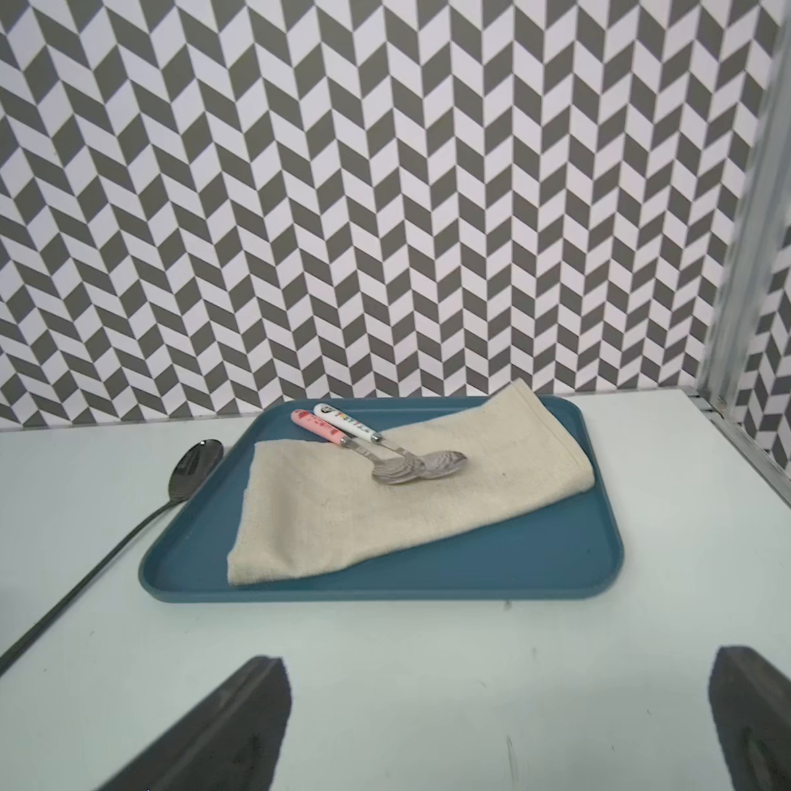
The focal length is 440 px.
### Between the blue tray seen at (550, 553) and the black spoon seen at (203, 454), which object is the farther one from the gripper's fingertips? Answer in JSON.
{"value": "black spoon"}

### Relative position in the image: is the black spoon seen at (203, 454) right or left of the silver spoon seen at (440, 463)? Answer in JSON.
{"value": "left"}

